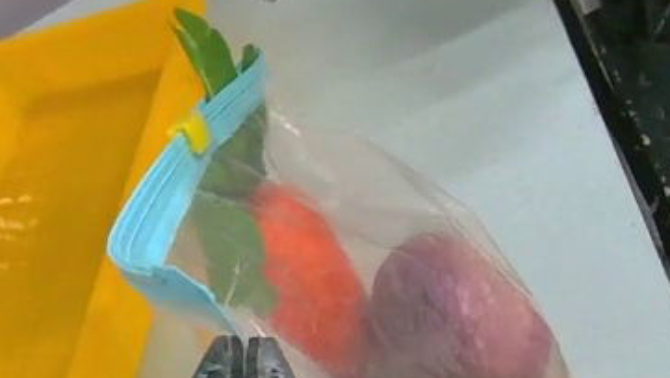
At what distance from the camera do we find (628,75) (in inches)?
17.83

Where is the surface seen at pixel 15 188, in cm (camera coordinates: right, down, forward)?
(-27.4, -0.1, 66.3)

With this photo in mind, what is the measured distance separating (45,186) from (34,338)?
0.141m

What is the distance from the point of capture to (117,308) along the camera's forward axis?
0.477 meters

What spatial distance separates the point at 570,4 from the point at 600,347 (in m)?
0.233

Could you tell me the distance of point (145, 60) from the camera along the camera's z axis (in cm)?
64.3

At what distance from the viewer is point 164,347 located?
50.5cm

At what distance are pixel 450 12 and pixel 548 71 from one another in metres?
0.090

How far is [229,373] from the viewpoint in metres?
0.121

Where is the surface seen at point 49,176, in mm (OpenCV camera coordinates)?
(-238, -10, 647)

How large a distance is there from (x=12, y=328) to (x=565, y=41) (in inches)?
16.90

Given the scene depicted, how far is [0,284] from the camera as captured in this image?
60.7cm

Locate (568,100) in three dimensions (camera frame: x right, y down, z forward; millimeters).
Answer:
(129, -48, 466)

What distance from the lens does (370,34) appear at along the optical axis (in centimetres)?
56.5

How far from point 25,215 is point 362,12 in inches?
12.42

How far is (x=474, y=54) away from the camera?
51.5 centimetres

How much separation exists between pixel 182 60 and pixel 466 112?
0.657 feet

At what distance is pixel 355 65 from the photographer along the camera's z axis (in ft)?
1.826
